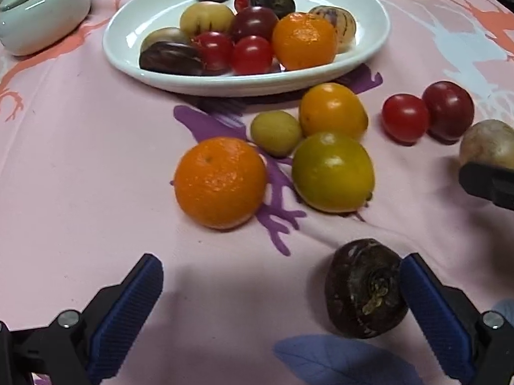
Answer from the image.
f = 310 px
Would lifting the wide white ceramic plate at (156, 8) straight up in the picture leave it on the right side of the image? Format: JSON

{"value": "no"}

To make the centring error on the wide white ceramic plate at (156, 8) worse, should the camera be rotated left or right? Format: JSON

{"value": "right"}

